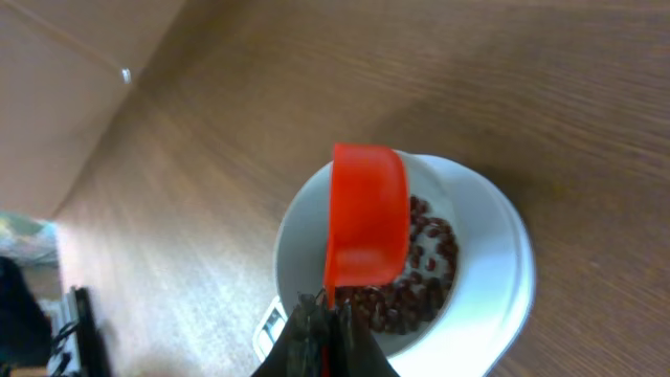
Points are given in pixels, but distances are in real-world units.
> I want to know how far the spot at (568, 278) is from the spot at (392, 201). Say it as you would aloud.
Sixteen centimetres
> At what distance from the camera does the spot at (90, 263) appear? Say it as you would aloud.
Sixty centimetres
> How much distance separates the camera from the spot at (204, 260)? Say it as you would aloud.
Forty-one centimetres
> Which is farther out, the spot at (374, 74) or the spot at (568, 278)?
The spot at (374, 74)
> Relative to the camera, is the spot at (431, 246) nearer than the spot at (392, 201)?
No
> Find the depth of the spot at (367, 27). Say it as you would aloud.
Thirty-nine centimetres
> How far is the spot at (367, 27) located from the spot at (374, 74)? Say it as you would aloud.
Seven centimetres
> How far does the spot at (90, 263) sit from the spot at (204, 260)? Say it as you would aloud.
Thirty-four centimetres
